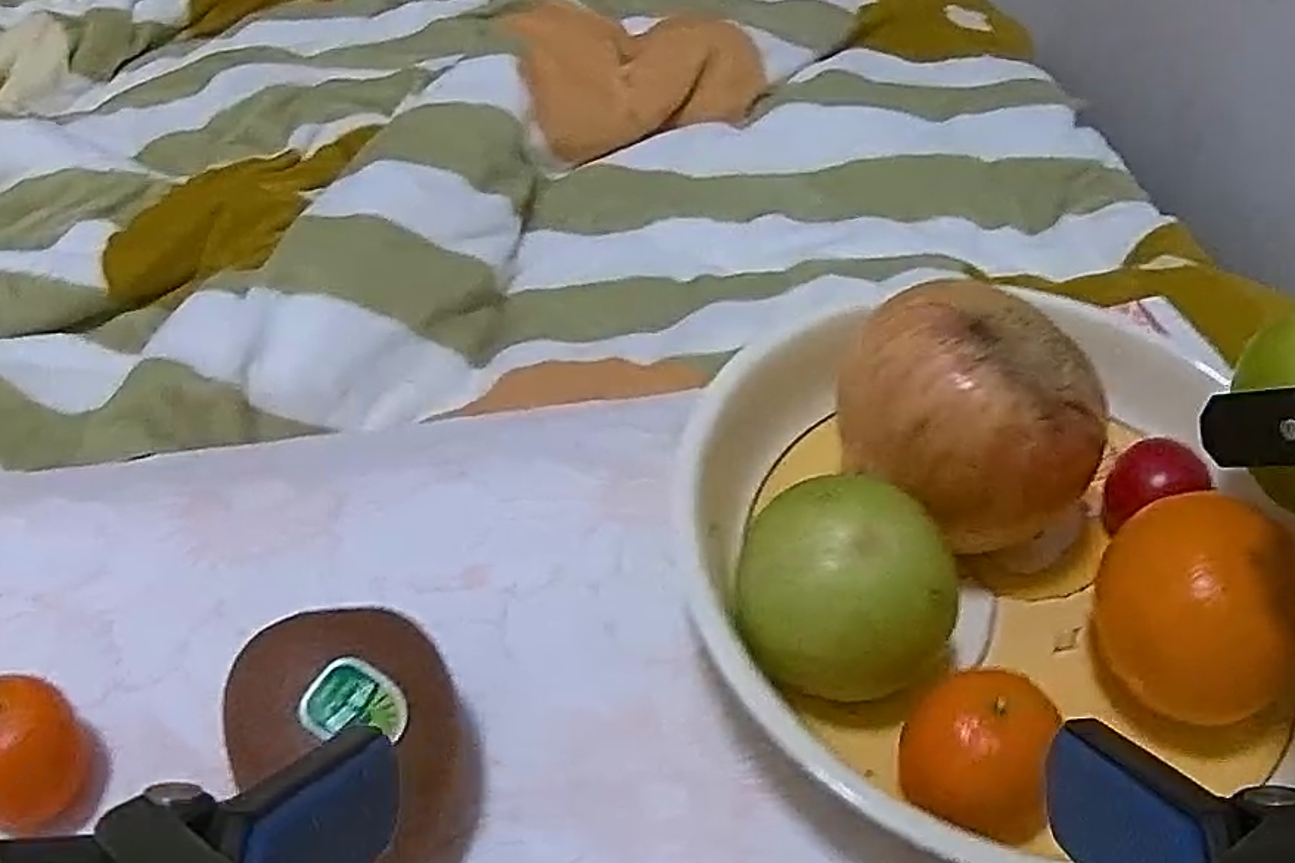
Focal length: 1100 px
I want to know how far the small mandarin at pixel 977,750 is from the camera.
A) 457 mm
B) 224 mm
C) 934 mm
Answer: B
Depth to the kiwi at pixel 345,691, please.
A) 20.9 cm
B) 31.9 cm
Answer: A
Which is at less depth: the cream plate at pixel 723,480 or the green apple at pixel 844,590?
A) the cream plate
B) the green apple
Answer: B
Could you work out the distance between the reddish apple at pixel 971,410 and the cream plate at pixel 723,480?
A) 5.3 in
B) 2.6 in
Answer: B
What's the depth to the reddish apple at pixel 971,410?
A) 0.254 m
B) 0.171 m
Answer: A
